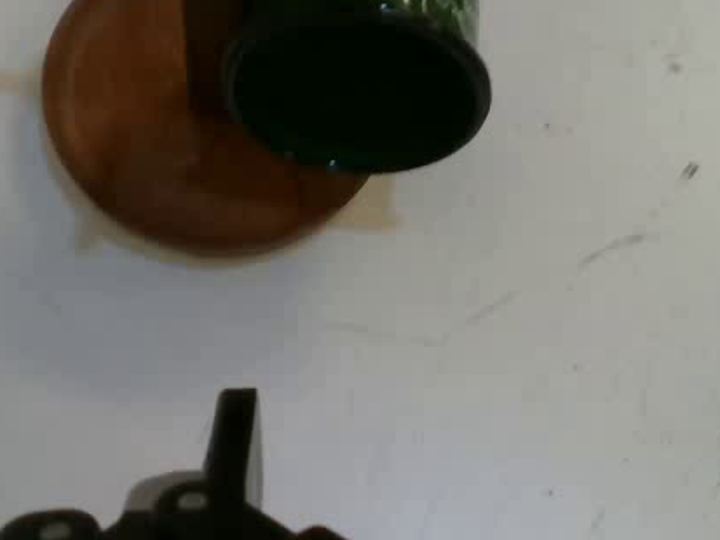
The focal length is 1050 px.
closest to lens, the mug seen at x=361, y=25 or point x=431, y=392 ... the mug seen at x=361, y=25
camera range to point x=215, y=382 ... 412 millimeters
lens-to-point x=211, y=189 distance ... 436 millimeters
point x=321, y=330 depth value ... 424 millimeters
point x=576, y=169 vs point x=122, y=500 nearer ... point x=122, y=500
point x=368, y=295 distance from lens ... 432 millimeters
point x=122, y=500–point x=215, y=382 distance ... 56 millimeters
